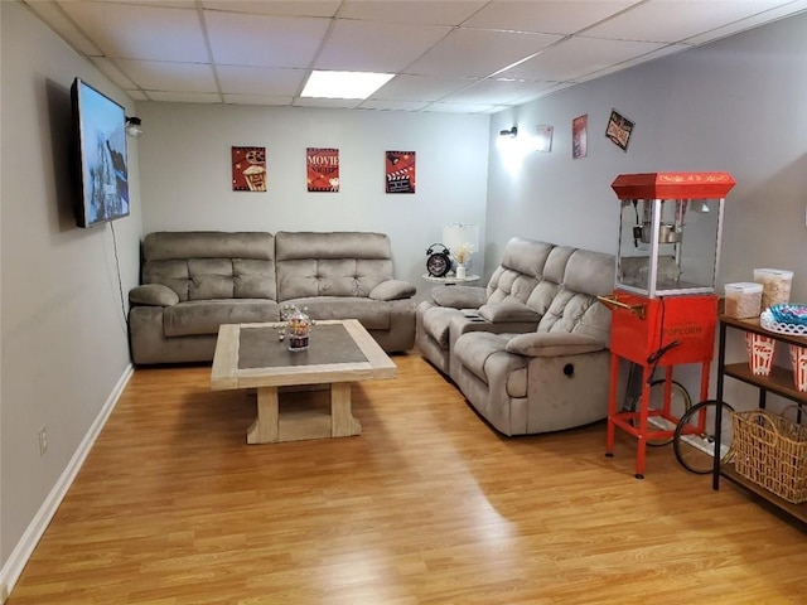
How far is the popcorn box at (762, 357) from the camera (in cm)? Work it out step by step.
Edge pixels: (759, 335), (759, 376)
Real span ~ 18.6 cm
Span in pixels = 376 - 335 = 41 px
Focal length ~ 640 px
Distance = focal length * real span / span in pixels = 640 * 18.6 / 41 = 290.3 cm
